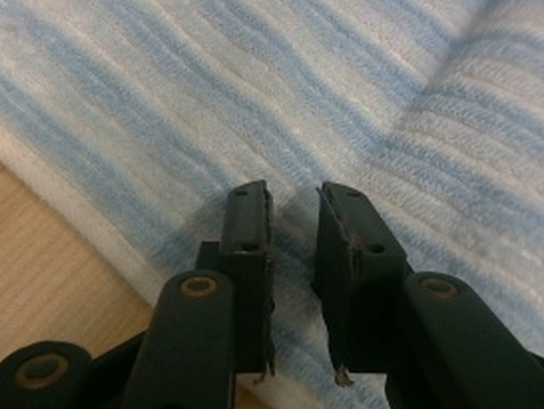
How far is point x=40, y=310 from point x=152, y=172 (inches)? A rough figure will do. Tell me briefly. Straight-line distance, point x=40, y=310 to point x=152, y=172: 2 in.
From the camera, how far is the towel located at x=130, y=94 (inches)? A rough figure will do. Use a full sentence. The towel located at x=130, y=94 is at a depth of 5 in.
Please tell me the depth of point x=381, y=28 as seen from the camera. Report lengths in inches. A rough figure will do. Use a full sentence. The camera sees point x=381, y=28 at a depth of 5 in.
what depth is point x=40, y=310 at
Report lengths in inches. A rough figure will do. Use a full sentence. The distance between the lens and point x=40, y=310 is 4 in.
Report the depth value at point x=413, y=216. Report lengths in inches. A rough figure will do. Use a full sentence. In this image, the depth of point x=413, y=216 is roughly 4 in.
